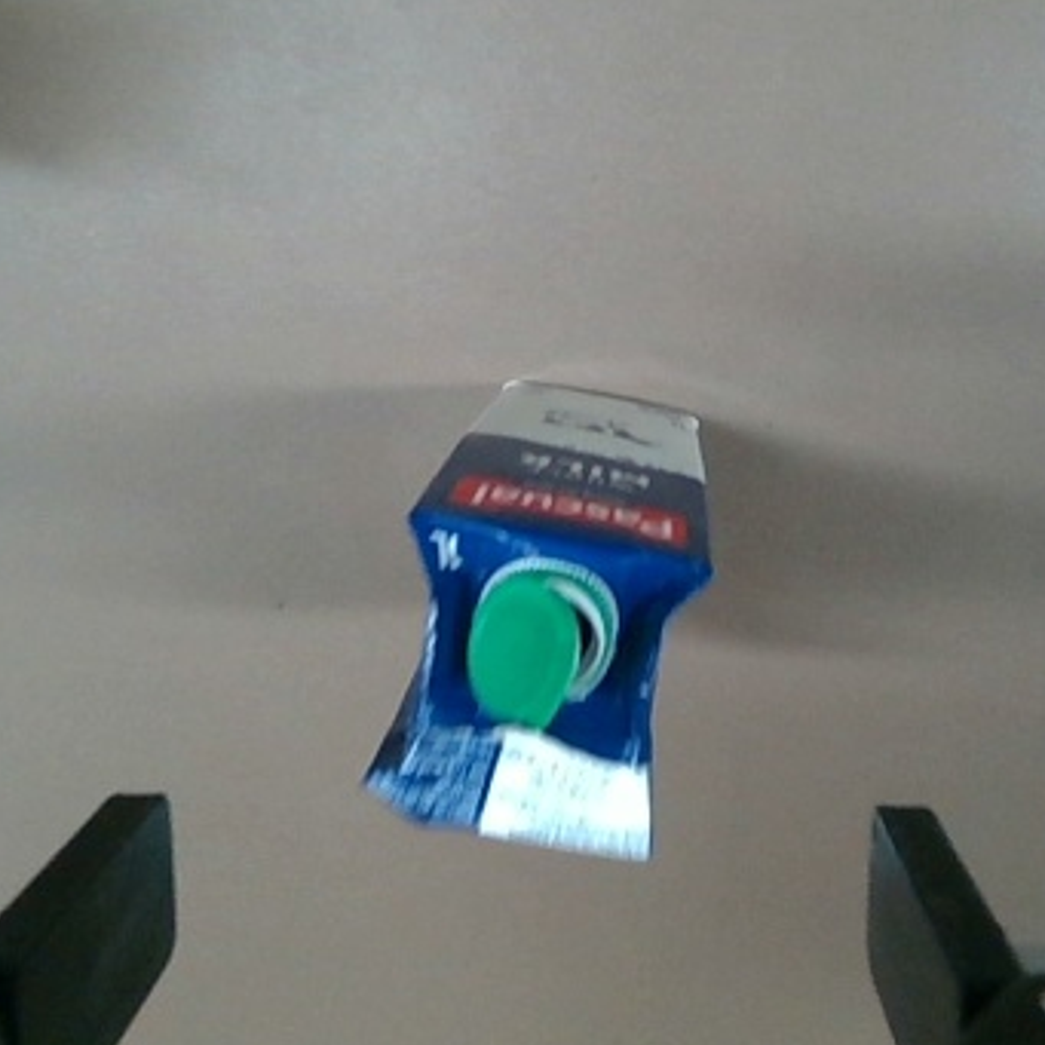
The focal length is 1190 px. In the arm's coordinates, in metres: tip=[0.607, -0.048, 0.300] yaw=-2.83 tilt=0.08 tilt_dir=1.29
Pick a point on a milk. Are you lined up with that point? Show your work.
Milk: pixel (543, 620)
Spot straight below the gripper: (569, 645)
Offset right in the image ≈ -0.005 m
Offset up in the image ≈ 0.005 m
Image right, in the arm's axes = (cos(yaw), sin(yaw)) = (cos(-2.83), sin(-2.83)) = (-0.952, -0.307)
Image up, in the arm's axes = (-sin(yaw), cos(yaw)) = (0.307, -0.952)
Move = offset right × image right + offset up × image up = -0.005 × (-0.952, -0.307) + 0.005 × (0.307, -0.952) = (0.006, -0.003) m
New position = tip + move = (0.607, -0.048) + (0.006, -0.003) = (0.613, -0.051) m
Length of the move = √(0.006² + (-0.003)²) = 0.007 m
Lined up (within 0.02 m)? 0.007 < 0.02, so yes
